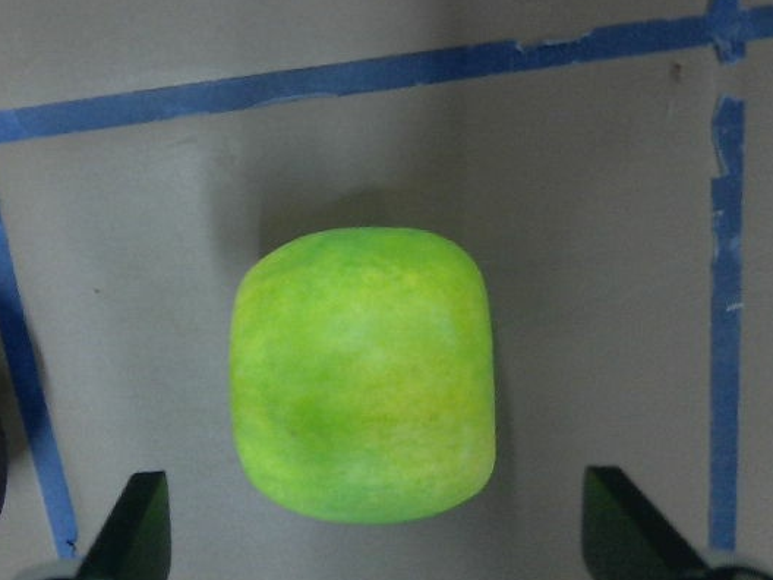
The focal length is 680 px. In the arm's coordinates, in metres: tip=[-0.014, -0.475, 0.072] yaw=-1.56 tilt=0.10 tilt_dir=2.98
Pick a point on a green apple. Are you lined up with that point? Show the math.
Green apple: at (362, 374)
Spot straight below the gripper: (371, 483)
Offset right in the picture: about -0.002 m
Offset up in the picture: about 0.026 m
Picture right, in the arm's axes = (cos(yaw), sin(yaw)) = (cos(-1.56), sin(-1.56)) = (0.011, -1.000)
Picture up, in the arm's axes = (-sin(yaw), cos(yaw)) = (1.000, 0.011)
Move = offset right * picture right + offset up * picture up = -0.002 * (0.011, -1.000) + 0.026 * (1.000, 0.011) = (0.026, 0.002) m
Goal = tip + move = (-0.014, -0.475) + (0.026, 0.002) = (0.012, -0.473) m
Length of the move = sqrt(0.026^2 + 0.002^2) = 0.026 m
Lined up (within 0.02 m)? 0.026 >= 0.02, so no
